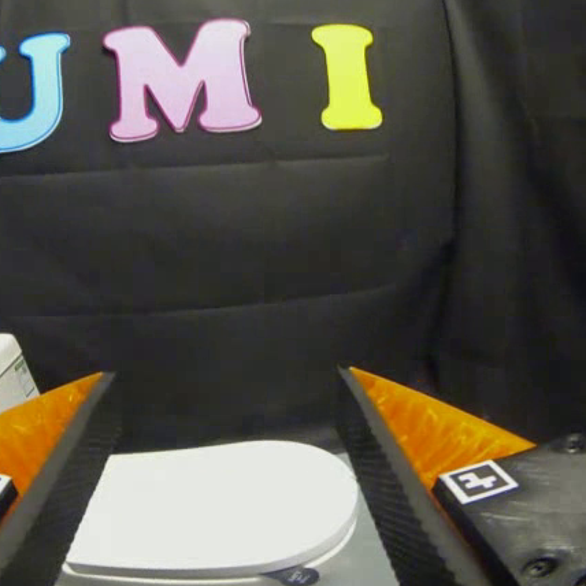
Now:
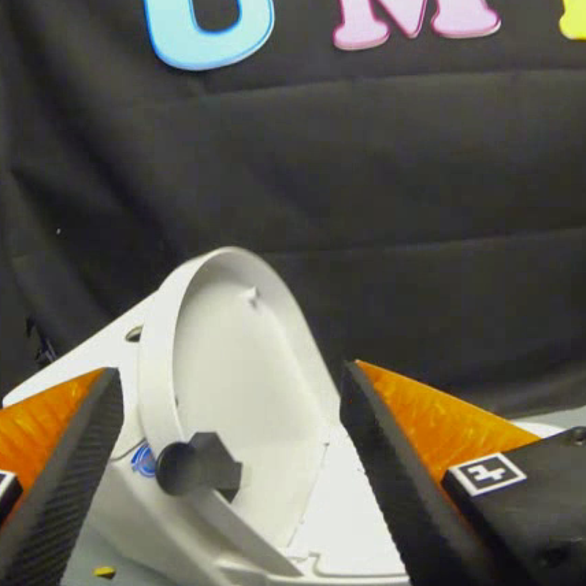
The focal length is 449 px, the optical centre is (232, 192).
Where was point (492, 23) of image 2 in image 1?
[253, 119]
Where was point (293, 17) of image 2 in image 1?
[78, 110]
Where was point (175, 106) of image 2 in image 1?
out of view
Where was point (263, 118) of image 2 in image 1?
[43, 198]
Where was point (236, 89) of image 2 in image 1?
[24, 173]
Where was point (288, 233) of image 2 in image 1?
[67, 299]
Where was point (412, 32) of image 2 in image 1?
[180, 127]
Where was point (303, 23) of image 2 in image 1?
[86, 116]
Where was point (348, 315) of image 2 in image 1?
[123, 372]
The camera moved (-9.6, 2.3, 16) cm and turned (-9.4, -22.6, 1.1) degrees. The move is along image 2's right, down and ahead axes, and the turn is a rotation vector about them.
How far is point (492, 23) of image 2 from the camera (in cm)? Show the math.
In image 1: (253, 119)
Lens distortion: too large to triangulate
Depth by eye: about 76.9 cm
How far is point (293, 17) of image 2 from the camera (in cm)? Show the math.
In image 1: (78, 110)
Lens distortion: too large to triangulate
Depth by eye: about 86.2 cm
